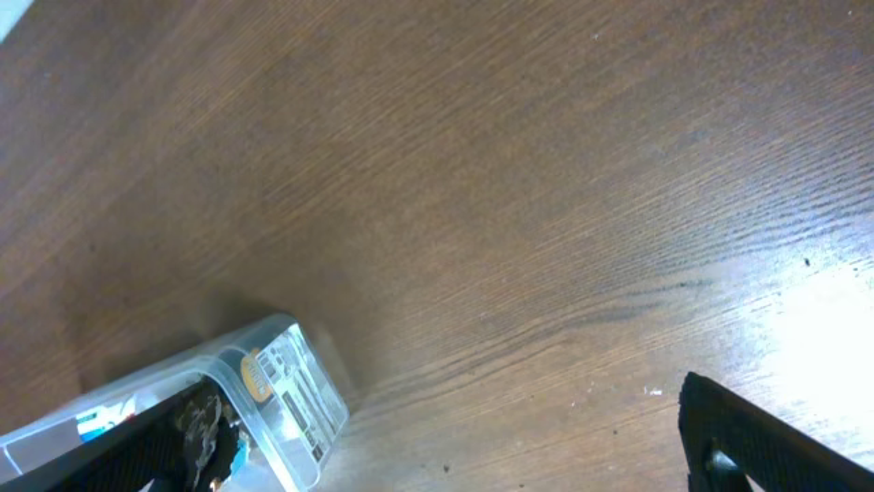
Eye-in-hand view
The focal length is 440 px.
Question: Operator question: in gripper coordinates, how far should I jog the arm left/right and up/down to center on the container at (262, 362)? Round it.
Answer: Left 11 centimeters and down 12 centimeters

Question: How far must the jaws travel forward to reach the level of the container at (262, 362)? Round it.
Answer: 16 centimeters

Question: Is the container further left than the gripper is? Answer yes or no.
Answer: Yes

